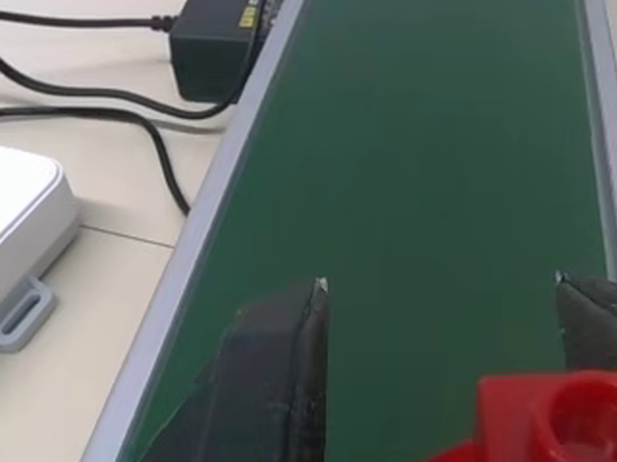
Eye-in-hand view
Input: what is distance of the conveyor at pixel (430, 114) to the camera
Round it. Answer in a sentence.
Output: Relative to the camera, the conveyor at pixel (430, 114) sits at a depth of 8 inches.
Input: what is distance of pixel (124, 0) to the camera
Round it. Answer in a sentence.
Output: Relative to the camera, pixel (124, 0) sits at a depth of 16 inches.
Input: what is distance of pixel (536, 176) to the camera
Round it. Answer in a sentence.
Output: Relative to the camera, pixel (536, 176) sits at a depth of 7 inches.
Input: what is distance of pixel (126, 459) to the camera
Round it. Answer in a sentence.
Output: Relative to the camera, pixel (126, 459) sits at a depth of 5 inches.
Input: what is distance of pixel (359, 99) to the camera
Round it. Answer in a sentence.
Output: Relative to the camera, pixel (359, 99) sits at a depth of 8 inches.
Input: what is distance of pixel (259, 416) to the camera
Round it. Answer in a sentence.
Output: Relative to the camera, pixel (259, 416) sits at a depth of 3 inches.
